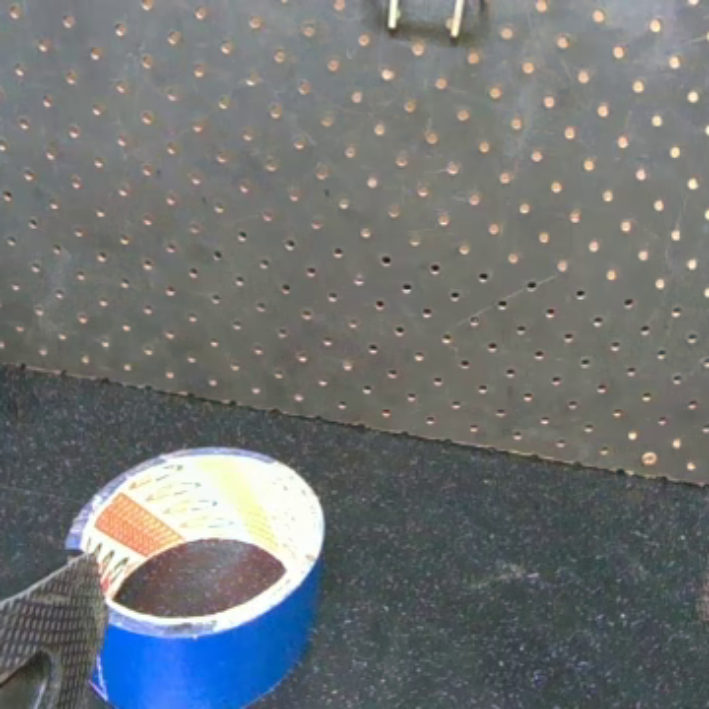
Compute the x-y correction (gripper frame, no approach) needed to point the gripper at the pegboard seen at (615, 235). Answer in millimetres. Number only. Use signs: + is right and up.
(99, -22)

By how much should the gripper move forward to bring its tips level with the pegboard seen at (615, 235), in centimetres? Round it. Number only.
24

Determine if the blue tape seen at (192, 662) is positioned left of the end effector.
Yes

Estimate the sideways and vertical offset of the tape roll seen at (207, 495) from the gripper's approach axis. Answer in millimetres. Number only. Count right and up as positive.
(-86, -106)

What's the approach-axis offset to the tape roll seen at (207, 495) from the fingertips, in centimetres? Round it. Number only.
14

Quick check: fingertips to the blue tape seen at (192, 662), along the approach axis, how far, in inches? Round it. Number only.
2

